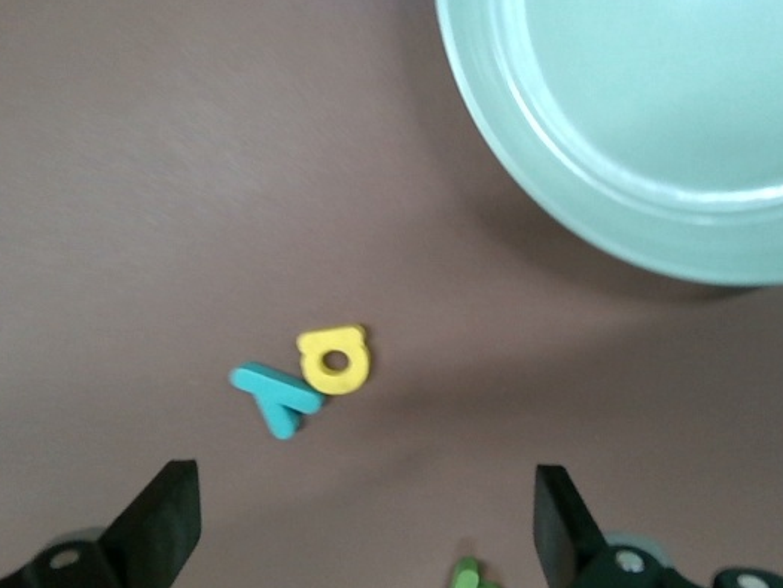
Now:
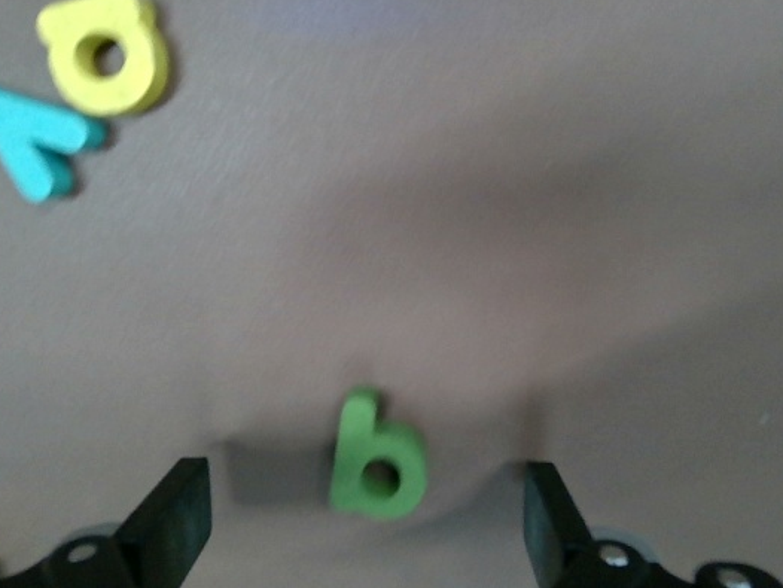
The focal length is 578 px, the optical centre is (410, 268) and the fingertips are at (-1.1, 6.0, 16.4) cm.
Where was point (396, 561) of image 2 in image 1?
out of view
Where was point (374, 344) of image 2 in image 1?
[479, 534]
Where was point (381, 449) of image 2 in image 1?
out of view
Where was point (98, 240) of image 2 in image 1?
[315, 462]
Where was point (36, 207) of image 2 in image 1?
[280, 441]
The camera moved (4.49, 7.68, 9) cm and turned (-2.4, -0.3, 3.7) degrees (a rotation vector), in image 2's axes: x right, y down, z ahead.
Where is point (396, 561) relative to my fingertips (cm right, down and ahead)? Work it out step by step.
Same point in image 1: out of view, so can't triangulate
Estimated depth ~ 16.0 cm
Right of the camera = (x - centre x) * depth / focal length = (396 - 410) * 16.0 / 578 = -0.4 cm
Down from the camera = (y - centre y) * depth / focal length = (561 - 268) * 16.0 / 578 = 8.1 cm
Offset = (right, down, depth) - fingertips = (-0.4, 8.1, 16.0) - (-1.1, 6.0, 16.4) = (0.7, 2.1, -0.4) cm
Between the fingers? no
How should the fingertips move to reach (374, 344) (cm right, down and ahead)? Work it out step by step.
Same point in image 1: (479, 534)
Lens distortion: small
With the camera's turn undone = (479, 534) rotated by (2.4, 0.3, -3.7) degrees = (497, 500)
Shift in y = 500 - 344 = 156 px
Pixels from centre = 500 - 268 = 232 px
Depth = (focal length * move down - pixels from centre * move ahead) / shift = (578 * 7.68 - 232 * 9) / 156 = (4439.04 - 2088) / 156 = 2351.04 / 156 = 15.1 cm
Right of the camera = (x - centre x) * depth / focal length = (374 - 410) * 15.1 / 578 = -0.9 cm
Down from the camera = (y - centre y) * depth / focal length = (344 - 268) * 15.1 / 578 = 2.0 cm
Offset = (right, down, depth) - fingertips = (-0.9, 2.0, 15.1) - (-1.1, 6.0, 16.4) = (0.2, -4.0, -1.3) cm
Between the fingers? no
